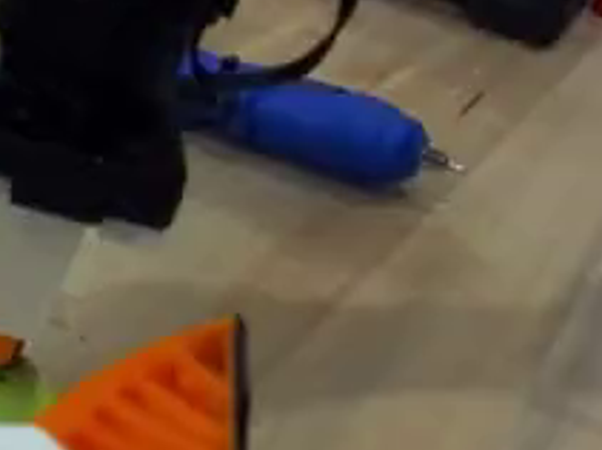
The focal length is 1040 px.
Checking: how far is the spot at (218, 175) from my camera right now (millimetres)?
Around 564 millimetres.

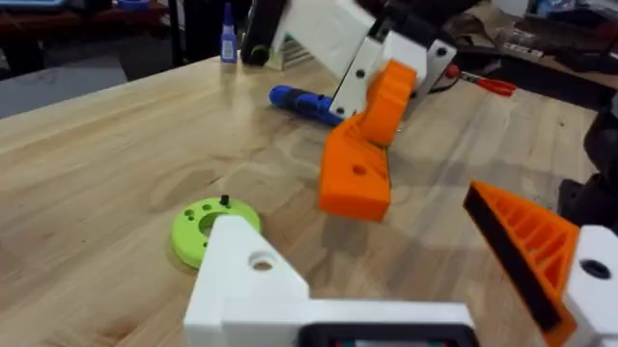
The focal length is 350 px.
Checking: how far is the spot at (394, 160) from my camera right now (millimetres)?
Around 528 millimetres.

